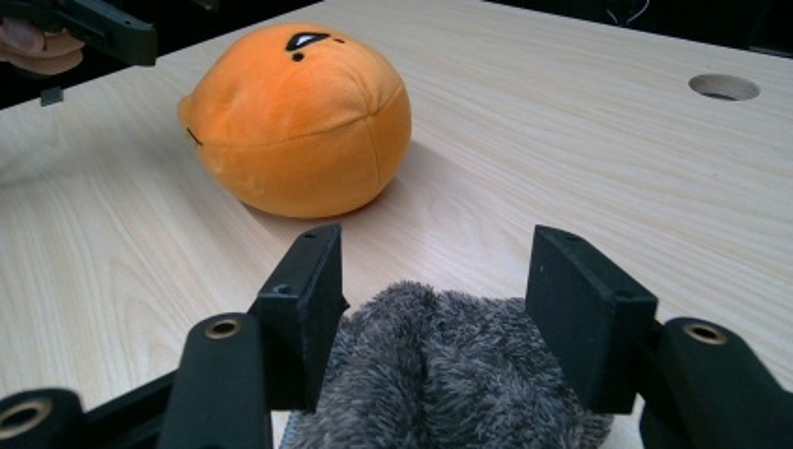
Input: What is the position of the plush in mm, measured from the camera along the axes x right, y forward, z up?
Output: [-48, 202, 51]
